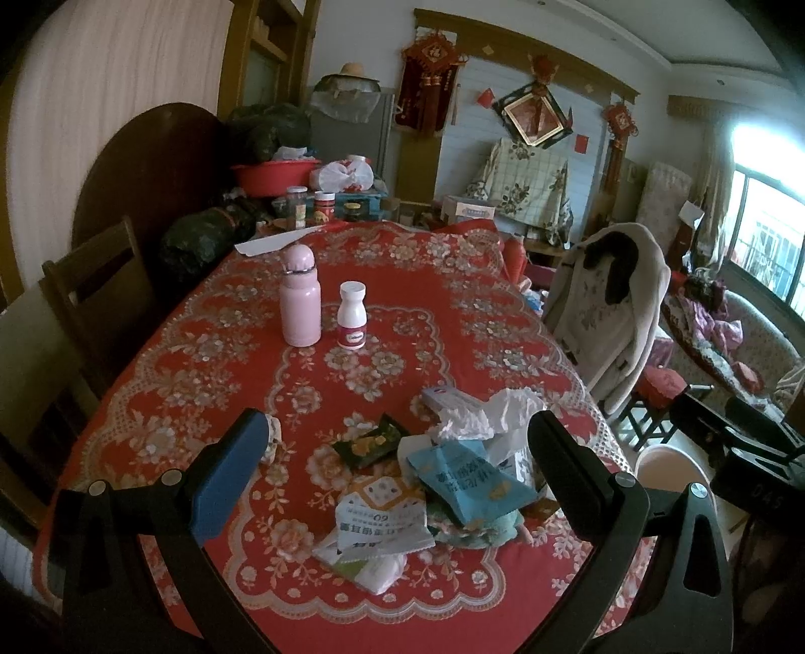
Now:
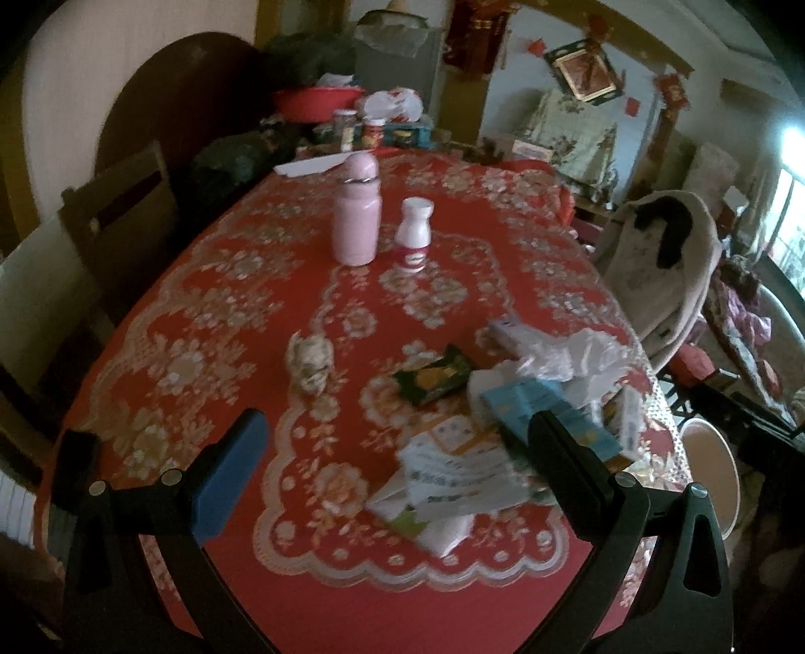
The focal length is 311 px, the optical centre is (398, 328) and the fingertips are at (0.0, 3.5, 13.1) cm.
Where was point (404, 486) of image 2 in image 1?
[337, 536]
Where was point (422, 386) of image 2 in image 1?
[357, 453]
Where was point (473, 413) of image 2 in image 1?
[402, 473]
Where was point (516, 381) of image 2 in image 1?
[438, 443]
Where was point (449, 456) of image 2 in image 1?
[377, 511]
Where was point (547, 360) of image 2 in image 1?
[466, 423]
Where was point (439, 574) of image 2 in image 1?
[380, 609]
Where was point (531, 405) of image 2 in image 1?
[448, 464]
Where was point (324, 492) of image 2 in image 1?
[278, 543]
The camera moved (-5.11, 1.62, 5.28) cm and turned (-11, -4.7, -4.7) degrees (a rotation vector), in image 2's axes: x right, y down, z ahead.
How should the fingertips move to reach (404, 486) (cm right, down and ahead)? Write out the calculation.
Match in image 1: (337, 536)
Lens distortion: too large to triangulate
Depth ≈ 22.9 cm
Right of the camera ≈ 0.5 cm
Down from the camera ≈ 12.8 cm
From the fingertips = (right, down, depth) − fingertips = (0.5, 12.8, 22.9) − (0.0, 3.5, 13.1) = (0.5, 9.3, 9.8) cm
Would closing now pinch that exact spot? no
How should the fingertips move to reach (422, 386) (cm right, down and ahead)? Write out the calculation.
Match in image 1: (357, 453)
Lens distortion: too large to triangulate
Depth ≈ 30.3 cm
Right of the camera = (x − centre x) × depth / focal length = (422 − 398) × 30.3 / 311 = 2.3 cm
Down from the camera = (y − centre y) × depth / focal length = (386 − 328) × 30.3 / 311 = 5.7 cm
From the fingertips = (right, down, depth) − fingertips = (2.3, 5.7, 30.3) − (0.0, 3.5, 13.1) = (2.3, 2.2, 17.2) cm
Would closing now pinch that exact spot? no
